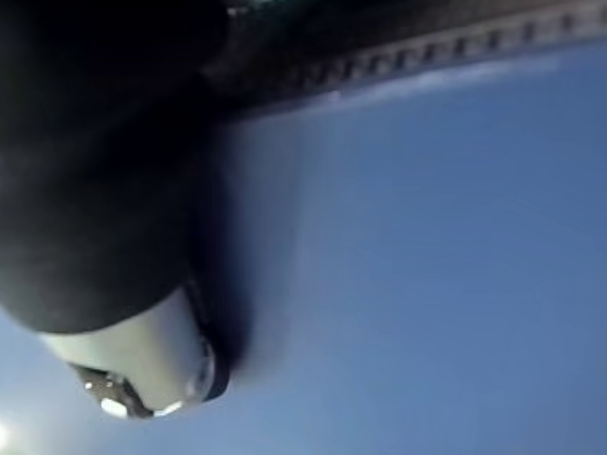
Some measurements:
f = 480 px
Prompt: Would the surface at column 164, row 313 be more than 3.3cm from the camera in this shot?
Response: Yep.

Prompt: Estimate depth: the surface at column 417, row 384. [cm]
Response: I'd say 7.7cm.

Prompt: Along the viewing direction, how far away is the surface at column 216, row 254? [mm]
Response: 76mm.

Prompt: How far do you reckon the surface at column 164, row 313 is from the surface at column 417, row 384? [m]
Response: Roughly 0.042m in a straight line.

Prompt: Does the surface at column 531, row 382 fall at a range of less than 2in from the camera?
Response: Nope.

